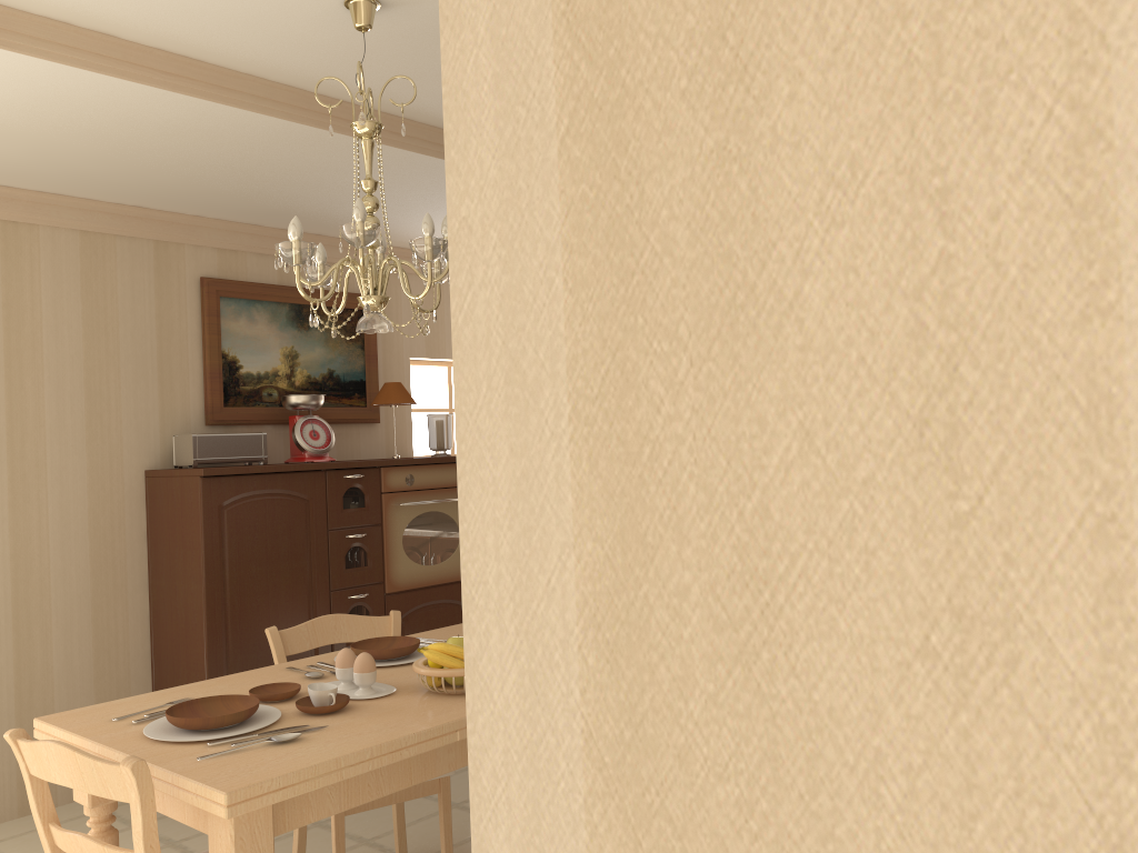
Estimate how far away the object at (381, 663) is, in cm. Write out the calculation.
Opposite edges: (333, 662), (418, 658)
Real size ≈ 25.2 cm
Apparent size = sqrt((418 - 333)^2 + (662 - 658)^2) = 85 px
Focal length ≈ 990 px
Distance from the camera = focal length * real size / apparent size = 990 * 25.2 / 85 = 293.5 cm
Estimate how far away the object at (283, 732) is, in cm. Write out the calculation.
Opposite edges: (232, 745), (322, 726)
Real size ≈ 20.2 cm
Apparent size = sqrt((322 - 232)^2 + (745 - 726)^2) = 92 px
Distance from the camera = focal length * real size / apparent size = 990 * 20.2 / 92 = 217.4 cm
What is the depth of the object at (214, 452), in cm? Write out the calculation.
Opposite edges: (173, 450), (266, 447)
Real size ≈ 41.8 cm
Apparent size = sqrt((266 - 173)^2 + (450 - 447)^2) = 93 px
Distance from the camera = focal length * real size / apparent size = 990 * 41.8 / 93 = 445.0 cm
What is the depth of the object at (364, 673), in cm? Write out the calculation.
Opposite edges: (364, 651), (364, 696)
Real size ≈ 11.2 cm
Apparent size = 696 - 651 = 45 px
Distance from the camera = focal length * real size / apparent size = 990 * 11.2 / 45 = 246.4 cm
